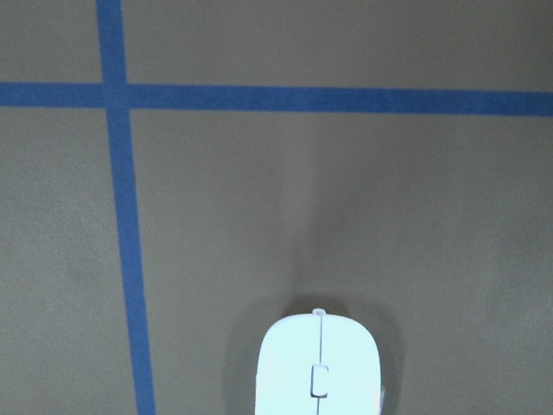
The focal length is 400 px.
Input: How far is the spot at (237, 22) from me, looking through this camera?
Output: 15.5cm.
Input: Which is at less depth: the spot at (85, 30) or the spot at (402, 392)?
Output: The spot at (85, 30).
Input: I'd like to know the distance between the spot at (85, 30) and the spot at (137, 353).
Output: 15.0cm.
